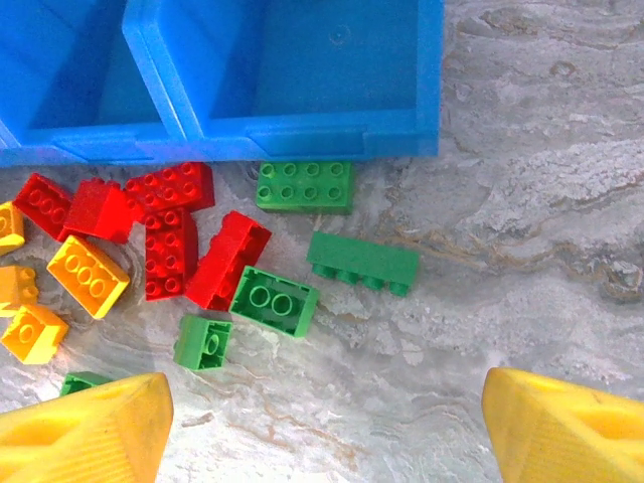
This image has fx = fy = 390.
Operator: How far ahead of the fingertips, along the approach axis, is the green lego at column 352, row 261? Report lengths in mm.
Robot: 132 mm
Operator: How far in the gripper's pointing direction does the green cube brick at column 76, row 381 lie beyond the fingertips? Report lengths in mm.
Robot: 132 mm
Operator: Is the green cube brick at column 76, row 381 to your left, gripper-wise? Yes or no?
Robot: Yes
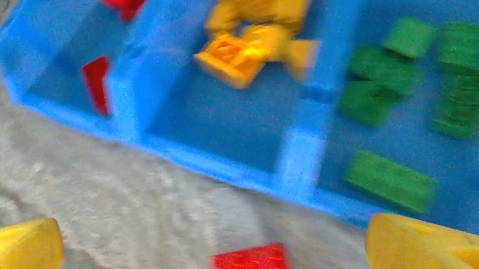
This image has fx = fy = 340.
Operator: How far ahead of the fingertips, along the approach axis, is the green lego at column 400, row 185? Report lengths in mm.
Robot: 155 mm
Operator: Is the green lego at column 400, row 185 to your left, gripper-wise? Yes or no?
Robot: No
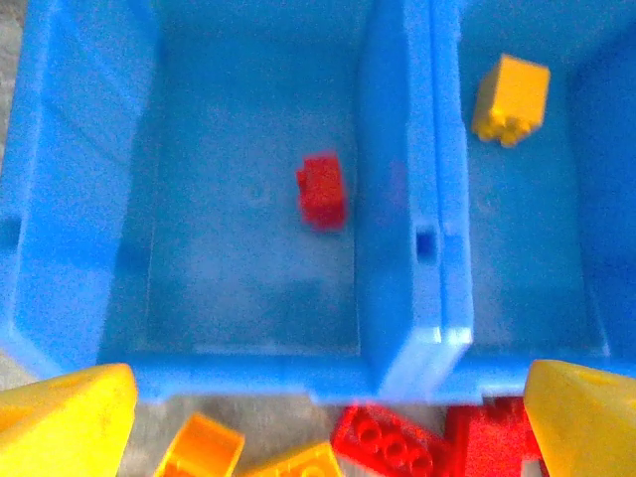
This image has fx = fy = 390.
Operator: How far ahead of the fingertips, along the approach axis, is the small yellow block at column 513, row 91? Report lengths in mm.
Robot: 186 mm
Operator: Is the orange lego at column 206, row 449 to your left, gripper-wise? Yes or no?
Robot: Yes
